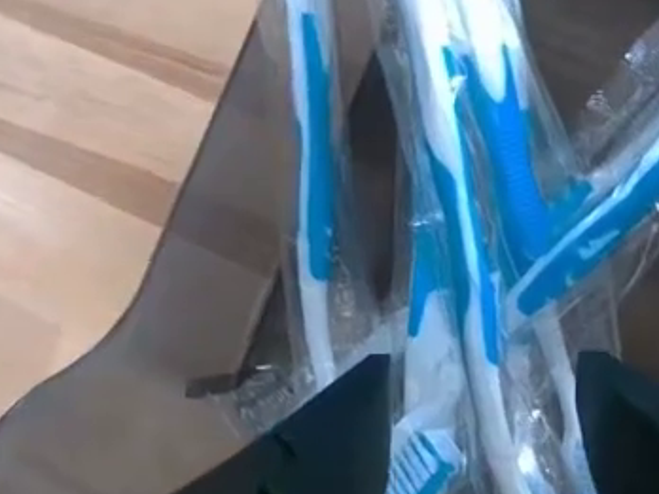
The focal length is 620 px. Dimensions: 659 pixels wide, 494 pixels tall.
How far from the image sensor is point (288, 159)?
0.650 ft

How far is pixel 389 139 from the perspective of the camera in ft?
0.62

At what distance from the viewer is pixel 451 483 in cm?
14.1

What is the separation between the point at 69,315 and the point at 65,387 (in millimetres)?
23

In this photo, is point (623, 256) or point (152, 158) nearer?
point (623, 256)

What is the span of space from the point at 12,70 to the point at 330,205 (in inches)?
5.83

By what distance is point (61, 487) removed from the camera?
0.21 metres

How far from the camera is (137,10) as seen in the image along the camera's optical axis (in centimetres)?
22.0

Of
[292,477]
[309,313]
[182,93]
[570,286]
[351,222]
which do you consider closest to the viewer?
[292,477]

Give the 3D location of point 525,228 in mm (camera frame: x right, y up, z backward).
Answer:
(41, 4, -124)

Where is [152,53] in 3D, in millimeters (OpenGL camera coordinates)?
(-57, 64, -217)

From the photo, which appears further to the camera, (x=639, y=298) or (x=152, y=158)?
(x=152, y=158)

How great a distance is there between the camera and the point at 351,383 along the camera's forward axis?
3.48 inches

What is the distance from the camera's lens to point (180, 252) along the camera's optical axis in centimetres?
20.6

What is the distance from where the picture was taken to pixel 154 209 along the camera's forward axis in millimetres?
211

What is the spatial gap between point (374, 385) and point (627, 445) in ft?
0.12

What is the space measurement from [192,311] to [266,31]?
0.09m

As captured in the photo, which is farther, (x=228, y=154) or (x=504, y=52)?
(x=228, y=154)

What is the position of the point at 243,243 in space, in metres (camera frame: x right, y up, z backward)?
(-0.026, 0.001, -0.200)

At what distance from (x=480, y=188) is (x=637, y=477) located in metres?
0.07

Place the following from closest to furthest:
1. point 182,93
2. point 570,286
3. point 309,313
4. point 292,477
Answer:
point 292,477 → point 570,286 → point 309,313 → point 182,93

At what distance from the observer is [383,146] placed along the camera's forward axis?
18.8 cm

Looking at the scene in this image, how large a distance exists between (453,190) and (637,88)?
65 mm
